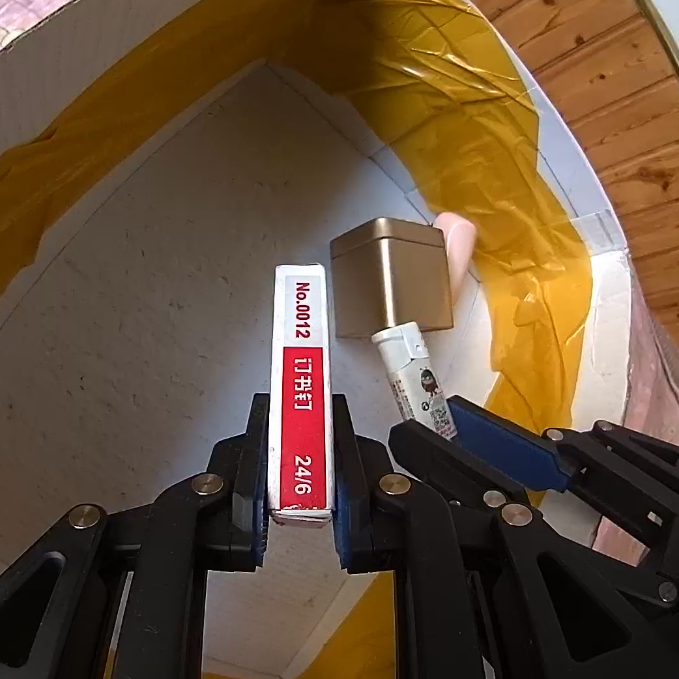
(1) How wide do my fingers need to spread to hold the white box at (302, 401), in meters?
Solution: Just about 0.015 meters.
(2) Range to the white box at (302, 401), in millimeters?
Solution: About 96 millimeters from the camera.
